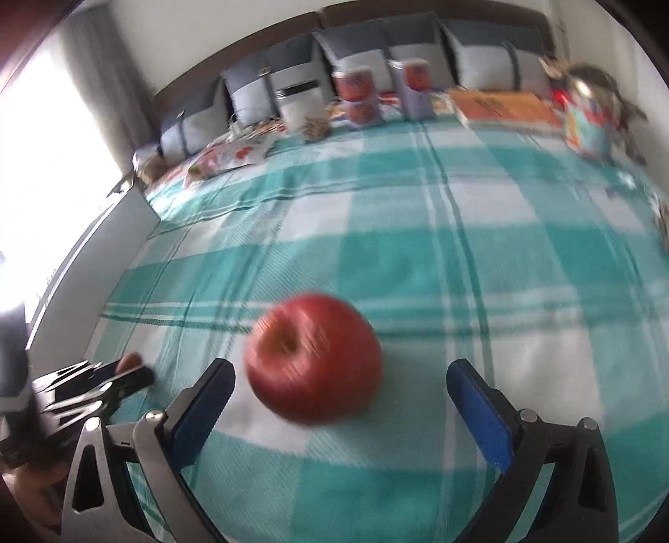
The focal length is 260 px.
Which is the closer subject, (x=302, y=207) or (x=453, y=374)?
(x=453, y=374)

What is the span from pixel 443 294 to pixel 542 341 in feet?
0.235

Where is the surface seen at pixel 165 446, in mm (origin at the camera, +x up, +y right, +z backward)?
(-48, -51, -52)

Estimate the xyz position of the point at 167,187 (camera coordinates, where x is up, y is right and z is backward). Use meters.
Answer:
(0.302, -0.517, -0.609)

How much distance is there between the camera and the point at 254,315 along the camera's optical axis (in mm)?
186

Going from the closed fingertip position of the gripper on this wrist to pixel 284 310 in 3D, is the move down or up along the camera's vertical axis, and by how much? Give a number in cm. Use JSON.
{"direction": "up", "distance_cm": 2.6}

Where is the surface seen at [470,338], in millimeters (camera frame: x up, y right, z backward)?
(-29, 75, -130)

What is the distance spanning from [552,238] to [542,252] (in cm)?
2.3

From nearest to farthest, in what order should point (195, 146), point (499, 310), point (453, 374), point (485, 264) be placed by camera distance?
point (453, 374)
point (499, 310)
point (485, 264)
point (195, 146)

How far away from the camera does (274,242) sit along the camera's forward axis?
0.238 m

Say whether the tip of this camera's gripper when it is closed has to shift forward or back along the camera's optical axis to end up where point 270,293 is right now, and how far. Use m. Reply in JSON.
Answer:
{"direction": "forward", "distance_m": 0.067}

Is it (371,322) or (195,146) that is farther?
(195,146)

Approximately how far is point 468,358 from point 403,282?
6.7 cm

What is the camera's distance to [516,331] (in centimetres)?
12.2

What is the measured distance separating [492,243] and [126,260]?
1.707 ft

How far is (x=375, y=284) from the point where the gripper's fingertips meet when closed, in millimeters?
63

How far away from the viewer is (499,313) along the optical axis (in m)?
0.133

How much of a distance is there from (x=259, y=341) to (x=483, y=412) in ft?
0.310

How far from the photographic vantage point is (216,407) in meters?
0.090

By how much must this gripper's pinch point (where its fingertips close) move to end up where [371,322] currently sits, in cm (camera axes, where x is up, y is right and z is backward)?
(1.5, 1.9, -2.7)

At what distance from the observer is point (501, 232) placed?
168mm

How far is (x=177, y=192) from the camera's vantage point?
50.9 cm

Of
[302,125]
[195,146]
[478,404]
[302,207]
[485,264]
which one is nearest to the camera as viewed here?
[478,404]

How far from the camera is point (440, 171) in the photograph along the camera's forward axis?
240 mm

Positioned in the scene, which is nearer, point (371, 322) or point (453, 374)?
point (453, 374)

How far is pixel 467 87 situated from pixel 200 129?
1.390 m

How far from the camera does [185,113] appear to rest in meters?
1.059
